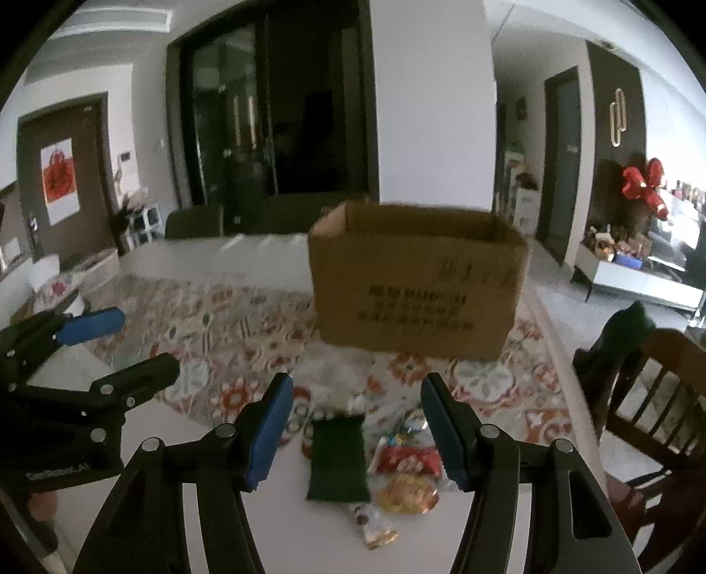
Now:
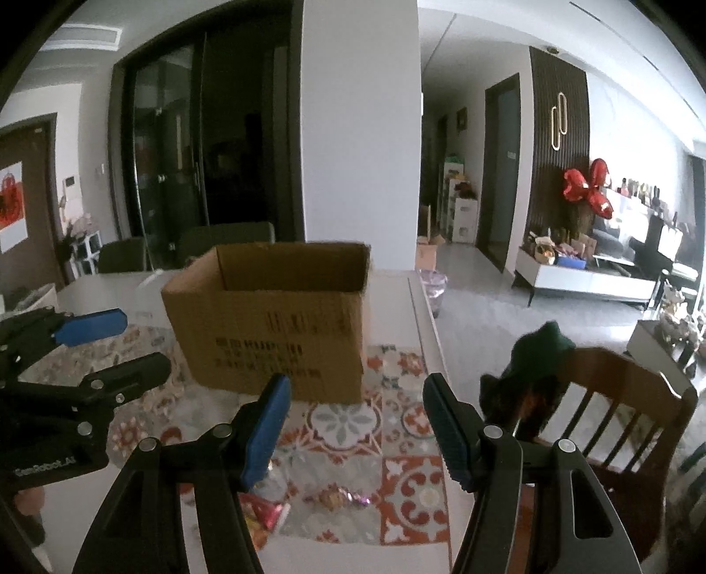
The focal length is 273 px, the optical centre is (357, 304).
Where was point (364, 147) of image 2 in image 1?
[441, 130]
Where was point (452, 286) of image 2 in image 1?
hidden
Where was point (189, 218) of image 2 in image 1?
[256, 193]
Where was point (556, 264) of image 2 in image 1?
[614, 261]
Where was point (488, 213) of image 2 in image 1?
[548, 206]
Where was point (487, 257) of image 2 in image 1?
[547, 250]
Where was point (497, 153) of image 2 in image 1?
[557, 146]
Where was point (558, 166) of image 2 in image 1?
[617, 163]
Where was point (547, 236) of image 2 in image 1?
[607, 233]
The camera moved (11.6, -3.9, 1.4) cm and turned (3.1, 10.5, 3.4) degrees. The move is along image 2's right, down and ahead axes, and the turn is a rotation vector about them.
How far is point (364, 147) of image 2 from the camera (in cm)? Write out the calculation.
Match in image 1: (441, 130)
Lens distortion: too large to triangulate
Estimated depth ≈ 117.3 cm
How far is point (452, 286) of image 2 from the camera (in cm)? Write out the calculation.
Match in image 1: hidden, so can't triangulate
Estimated depth ≈ 222.9 cm
